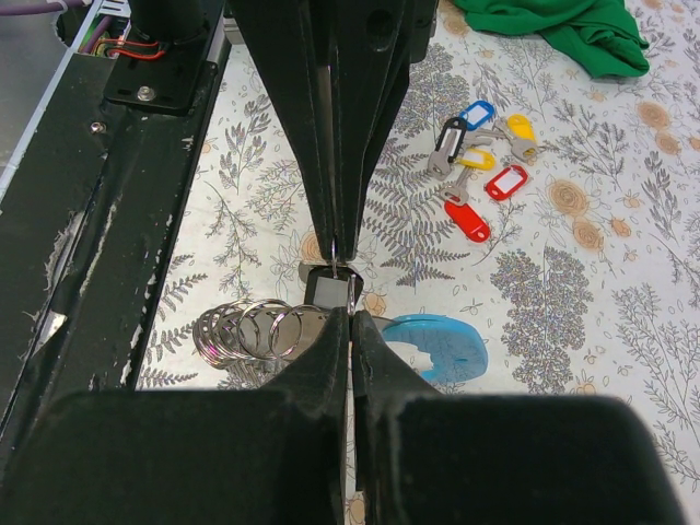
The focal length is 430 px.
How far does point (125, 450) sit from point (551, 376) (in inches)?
13.47

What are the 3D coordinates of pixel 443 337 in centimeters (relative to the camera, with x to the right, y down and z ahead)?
(3.5, 2.7, 16.7)

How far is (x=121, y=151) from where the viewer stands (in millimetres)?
344

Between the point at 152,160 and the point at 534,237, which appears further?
the point at 534,237

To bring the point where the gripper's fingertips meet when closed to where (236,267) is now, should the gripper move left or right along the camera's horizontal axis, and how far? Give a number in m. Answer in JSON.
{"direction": "left", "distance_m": 0.087}

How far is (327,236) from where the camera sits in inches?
5.90

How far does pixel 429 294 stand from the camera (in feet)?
1.10

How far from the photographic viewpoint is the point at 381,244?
0.35 meters

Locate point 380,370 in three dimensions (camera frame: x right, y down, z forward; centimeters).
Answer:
(0.6, 2.2, 9.1)

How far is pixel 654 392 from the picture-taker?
330mm

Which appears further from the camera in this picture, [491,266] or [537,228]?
[537,228]

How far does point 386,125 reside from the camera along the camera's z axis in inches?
6.47

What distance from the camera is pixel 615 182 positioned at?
1.371ft

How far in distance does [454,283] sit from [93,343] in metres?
0.26

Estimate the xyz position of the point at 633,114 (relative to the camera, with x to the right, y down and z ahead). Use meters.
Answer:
(0.308, -0.169, 0.466)

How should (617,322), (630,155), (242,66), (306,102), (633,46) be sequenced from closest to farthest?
(306,102) → (617,322) → (242,66) → (630,155) → (633,46)

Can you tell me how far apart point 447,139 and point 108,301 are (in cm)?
30.9

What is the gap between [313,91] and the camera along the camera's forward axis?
120 mm

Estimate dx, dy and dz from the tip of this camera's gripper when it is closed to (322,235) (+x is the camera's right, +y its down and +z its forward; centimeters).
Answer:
(-1.0, -3.0, 0.1)

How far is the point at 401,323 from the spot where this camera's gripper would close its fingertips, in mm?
21

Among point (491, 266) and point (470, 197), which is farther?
point (470, 197)

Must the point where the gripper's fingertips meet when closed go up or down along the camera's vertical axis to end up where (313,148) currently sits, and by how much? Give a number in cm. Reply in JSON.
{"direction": "up", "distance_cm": 5.5}

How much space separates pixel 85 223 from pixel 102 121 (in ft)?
0.32

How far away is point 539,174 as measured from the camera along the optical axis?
0.41 meters

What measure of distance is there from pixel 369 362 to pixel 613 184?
0.42 metres

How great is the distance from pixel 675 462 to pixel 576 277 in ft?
0.50

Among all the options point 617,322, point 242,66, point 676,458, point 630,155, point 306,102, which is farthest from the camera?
point 630,155
